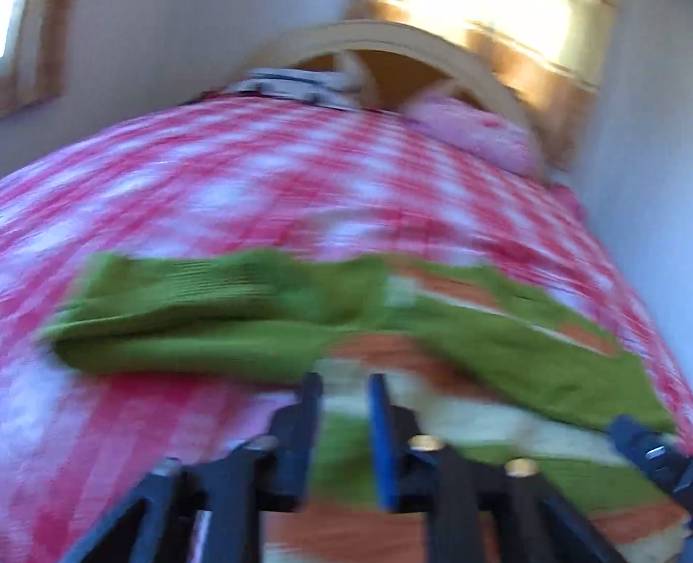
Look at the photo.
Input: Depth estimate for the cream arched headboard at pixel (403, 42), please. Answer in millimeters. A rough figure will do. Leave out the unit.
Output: 1292
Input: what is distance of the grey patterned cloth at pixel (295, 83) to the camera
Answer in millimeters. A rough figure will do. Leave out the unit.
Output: 1279
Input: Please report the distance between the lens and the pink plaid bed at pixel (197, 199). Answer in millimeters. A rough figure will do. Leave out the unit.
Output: 358
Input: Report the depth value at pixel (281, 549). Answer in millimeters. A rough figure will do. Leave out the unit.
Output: 105
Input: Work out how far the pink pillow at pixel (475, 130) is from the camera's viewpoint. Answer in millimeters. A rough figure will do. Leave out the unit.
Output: 1099
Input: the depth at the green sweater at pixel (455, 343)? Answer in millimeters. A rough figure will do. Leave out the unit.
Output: 206
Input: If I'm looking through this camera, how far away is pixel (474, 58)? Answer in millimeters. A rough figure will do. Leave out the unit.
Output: 1220
